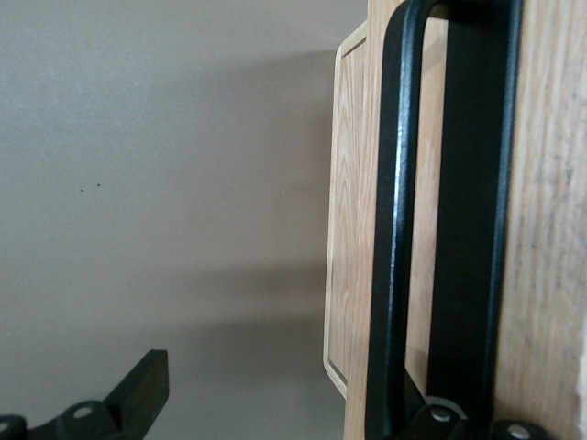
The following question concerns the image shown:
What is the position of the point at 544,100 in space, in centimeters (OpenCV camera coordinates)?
(6.5, -3.3, 9.3)

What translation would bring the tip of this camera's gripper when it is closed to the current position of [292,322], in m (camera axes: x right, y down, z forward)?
(0.008, 0.050, 0.209)

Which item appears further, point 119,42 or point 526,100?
point 119,42

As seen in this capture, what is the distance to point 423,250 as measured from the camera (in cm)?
13.5

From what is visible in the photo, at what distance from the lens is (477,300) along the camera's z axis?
0.361 ft

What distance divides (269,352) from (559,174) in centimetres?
32.9

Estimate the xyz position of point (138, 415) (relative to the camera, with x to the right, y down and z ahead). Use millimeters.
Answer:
(-54, 65, 120)

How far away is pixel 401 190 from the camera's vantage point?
10.1 centimetres

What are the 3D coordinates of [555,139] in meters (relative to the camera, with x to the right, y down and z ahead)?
(0.066, -0.022, 0.091)

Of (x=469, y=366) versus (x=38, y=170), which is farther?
(x=38, y=170)

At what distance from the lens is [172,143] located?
318 mm

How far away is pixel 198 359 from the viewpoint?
1.143 feet

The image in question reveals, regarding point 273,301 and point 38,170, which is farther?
point 273,301

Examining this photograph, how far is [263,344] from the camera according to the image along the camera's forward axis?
0.366 meters

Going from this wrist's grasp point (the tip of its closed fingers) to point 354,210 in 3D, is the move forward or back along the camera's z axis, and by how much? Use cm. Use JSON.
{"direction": "forward", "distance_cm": 15.0}

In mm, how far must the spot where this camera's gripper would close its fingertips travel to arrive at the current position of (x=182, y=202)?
201

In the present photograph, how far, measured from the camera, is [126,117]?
30.4 cm

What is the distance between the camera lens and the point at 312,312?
37.8cm

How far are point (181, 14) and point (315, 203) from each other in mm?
208

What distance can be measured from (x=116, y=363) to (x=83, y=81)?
0.820 feet

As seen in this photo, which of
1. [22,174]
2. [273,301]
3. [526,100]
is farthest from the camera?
[273,301]

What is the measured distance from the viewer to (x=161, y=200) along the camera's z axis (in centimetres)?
32.1

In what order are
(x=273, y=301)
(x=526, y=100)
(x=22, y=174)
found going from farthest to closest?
1. (x=273, y=301)
2. (x=22, y=174)
3. (x=526, y=100)

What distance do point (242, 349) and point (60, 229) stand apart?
20.0 cm

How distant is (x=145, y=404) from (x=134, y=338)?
0.229 meters

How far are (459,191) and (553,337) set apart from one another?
0.163 feet

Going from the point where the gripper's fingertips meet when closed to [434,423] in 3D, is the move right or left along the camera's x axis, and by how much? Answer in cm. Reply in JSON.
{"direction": "right", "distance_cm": 5.0}
